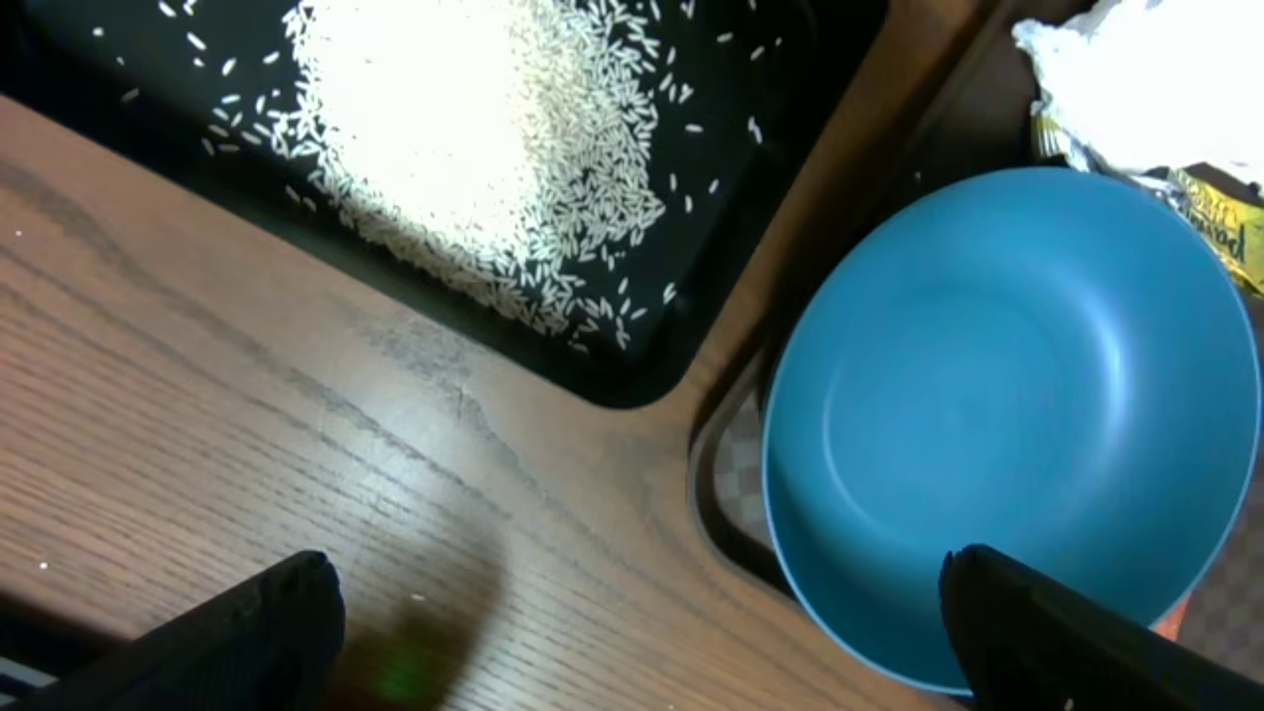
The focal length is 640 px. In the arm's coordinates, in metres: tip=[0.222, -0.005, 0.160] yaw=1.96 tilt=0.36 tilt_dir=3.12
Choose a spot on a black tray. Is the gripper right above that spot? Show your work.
Black tray: pixel (64, 76)
Going straight down, the gripper lands at: (577, 404)
Gap right in the image: about -0.176 m
Gap up in the image: about 0.112 m
Image right, in the arm's axes = (cos(yaw), sin(yaw)) = (cos(1.96), sin(1.96)) = (-0.379, 0.925)
Image up, in the arm's axes = (-sin(yaw), cos(yaw)) = (-0.925, -0.379)
Move = gap right * image right + gap up * image up = -0.176 * (-0.379, 0.925) + 0.112 * (-0.925, -0.379) = (-0.037, -0.205) m
New position = tip + move = (0.222, -0.005) + (-0.037, -0.205) = (0.185, -0.210) m
Distance to move = sqrt((-0.037)^2 + (-0.205)^2) = 0.208 m
Lined up (within 0.02 m)? 0.208 >= 0.02, so no
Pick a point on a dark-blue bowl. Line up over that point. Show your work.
Dark-blue bowl: pixel (1016, 403)
Going straight down, the gripper lands at: (577, 404)
Gap right in the image: about 0.195 m
Gap up in the image: about -0.009 m
Image right, in the arm's axes = (cos(yaw), sin(yaw)) = (cos(1.96), sin(1.96)) = (-0.379, 0.925)
Image up, in the arm's axes = (-sin(yaw), cos(yaw)) = (-0.925, -0.379)
Move = gap right * image right + gap up * image up = 0.195 * (-0.379, 0.925) + (-0.009) * (-0.925, -0.379) = (-0.066, 0.184) m
New position = tip + move = (0.222, -0.005) + (-0.066, 0.184) = (0.156, 0.179) m
Distance to move = sqrt((-0.066)^2 + 0.184^2) = 0.195 m
Lined up before the move (within 0.02 m)? 0.195 >= 0.02, so no
